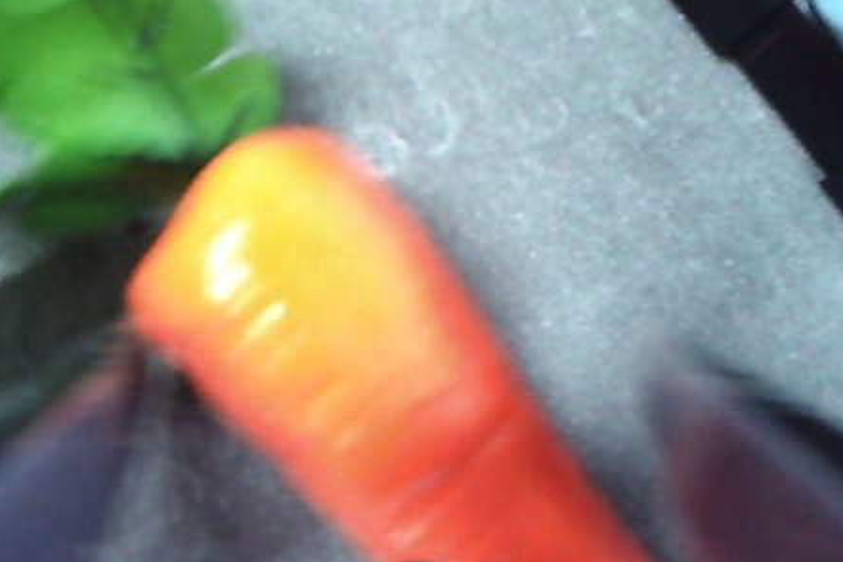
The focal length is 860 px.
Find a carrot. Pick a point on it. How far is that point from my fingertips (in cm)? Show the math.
Where the fingertips would meet: pixel (402, 345), depth: about 13.4 cm
Carrot: pixel (293, 285), depth: about 11.0 cm
Ahead = object depth - fingertip depth = 11.0 - 13.4 = -2.4 cm
Right of the fingertips: about -1.4 cm
Down from the fingertips: about -1.2 cm
Total distance = sqrt(ahead^2 + right^2 + down^2) = sqrt((-2.4)^2 + (-1.4)^2 + (-1.2)^2) = 3.0 cm
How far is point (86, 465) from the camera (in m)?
0.09
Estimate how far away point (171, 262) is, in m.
0.11
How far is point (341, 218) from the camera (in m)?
0.12
